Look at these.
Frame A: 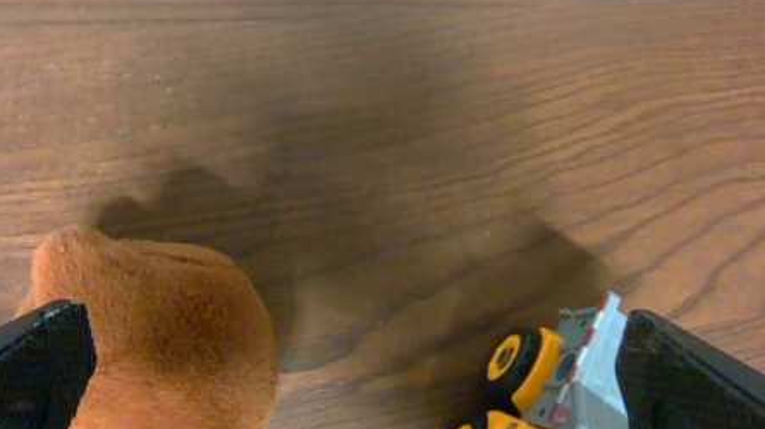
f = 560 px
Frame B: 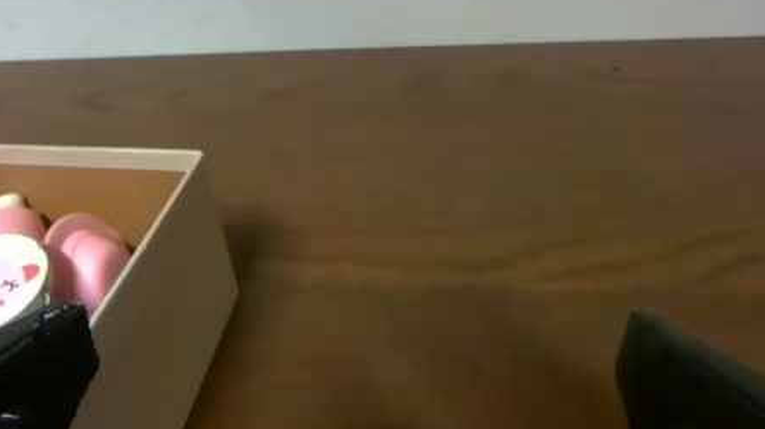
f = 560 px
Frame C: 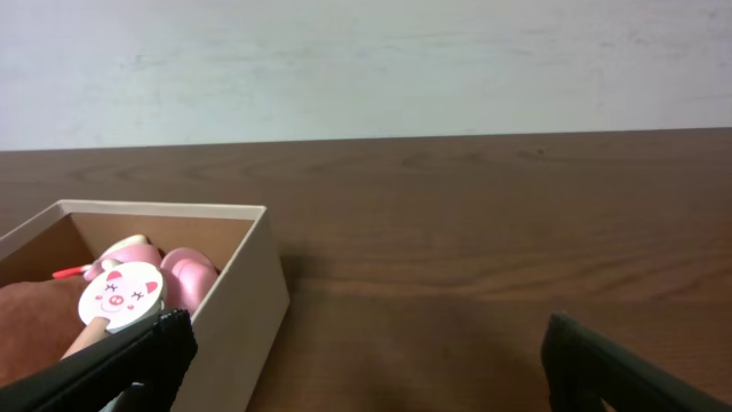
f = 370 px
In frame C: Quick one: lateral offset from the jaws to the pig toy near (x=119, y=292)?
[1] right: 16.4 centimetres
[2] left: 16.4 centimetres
2
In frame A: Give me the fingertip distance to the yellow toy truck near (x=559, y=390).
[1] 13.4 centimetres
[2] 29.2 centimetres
1
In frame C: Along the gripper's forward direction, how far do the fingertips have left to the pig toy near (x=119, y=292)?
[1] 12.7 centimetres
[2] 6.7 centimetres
1
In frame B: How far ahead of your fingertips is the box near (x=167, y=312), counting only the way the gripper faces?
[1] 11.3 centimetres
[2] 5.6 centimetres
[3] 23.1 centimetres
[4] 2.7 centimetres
1
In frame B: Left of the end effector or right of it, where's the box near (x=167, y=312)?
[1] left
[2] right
1
